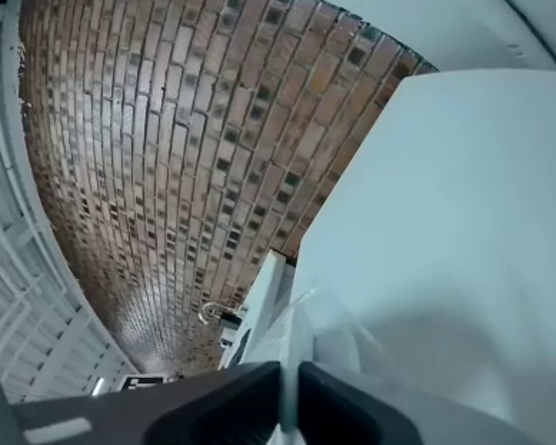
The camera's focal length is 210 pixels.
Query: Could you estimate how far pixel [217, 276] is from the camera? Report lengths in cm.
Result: 111.4cm
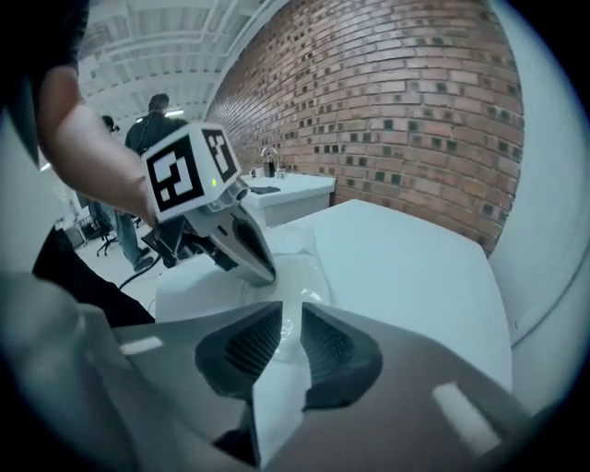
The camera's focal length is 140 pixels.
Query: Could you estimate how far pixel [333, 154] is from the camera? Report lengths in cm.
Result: 71.9cm
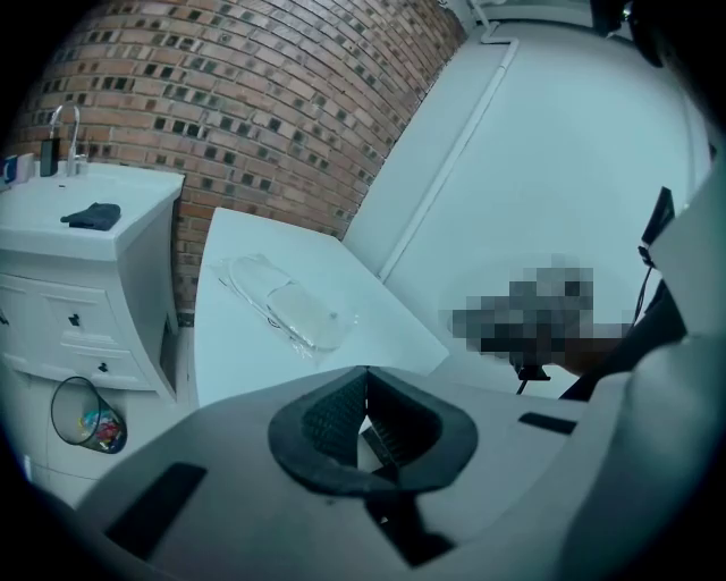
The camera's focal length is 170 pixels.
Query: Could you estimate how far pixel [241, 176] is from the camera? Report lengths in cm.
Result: 52.8cm
